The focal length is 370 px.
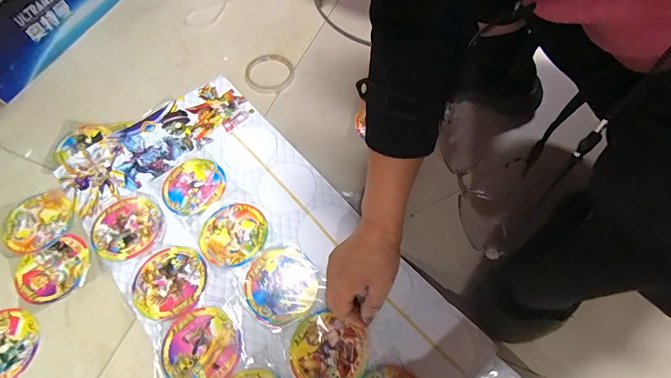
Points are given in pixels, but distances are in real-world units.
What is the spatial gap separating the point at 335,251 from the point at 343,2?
1.903 feet

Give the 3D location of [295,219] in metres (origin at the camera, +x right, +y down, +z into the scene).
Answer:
(-0.059, 0.045, 0.544)

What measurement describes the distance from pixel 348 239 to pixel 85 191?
0.423 metres

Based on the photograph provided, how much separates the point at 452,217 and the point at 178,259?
0.398 m

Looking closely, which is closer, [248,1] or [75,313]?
[75,313]

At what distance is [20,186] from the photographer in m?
0.598

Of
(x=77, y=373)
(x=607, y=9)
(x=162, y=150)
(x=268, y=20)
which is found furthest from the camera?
(x=268, y=20)

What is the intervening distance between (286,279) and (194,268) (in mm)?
128

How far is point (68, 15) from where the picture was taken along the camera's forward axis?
2.355 ft

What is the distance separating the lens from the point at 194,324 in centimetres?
47.6

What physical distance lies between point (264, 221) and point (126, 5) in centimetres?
62.4

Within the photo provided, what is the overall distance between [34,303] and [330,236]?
40.9 cm

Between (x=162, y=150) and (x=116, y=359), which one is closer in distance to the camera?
(x=116, y=359)

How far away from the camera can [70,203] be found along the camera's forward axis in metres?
0.567

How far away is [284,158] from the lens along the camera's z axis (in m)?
0.593

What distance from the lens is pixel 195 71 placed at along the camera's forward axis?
701 mm

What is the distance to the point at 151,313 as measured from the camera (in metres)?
0.481

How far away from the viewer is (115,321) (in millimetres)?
489

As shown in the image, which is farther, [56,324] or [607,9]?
[56,324]

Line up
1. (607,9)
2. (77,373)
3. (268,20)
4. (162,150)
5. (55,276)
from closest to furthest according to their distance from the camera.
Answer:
(607,9) < (77,373) < (55,276) < (162,150) < (268,20)

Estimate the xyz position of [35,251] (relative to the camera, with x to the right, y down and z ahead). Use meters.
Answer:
(-0.431, 0.090, 0.535)

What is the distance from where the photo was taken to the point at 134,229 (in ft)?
1.778

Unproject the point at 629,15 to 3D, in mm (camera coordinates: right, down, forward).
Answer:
(135, -80, 171)
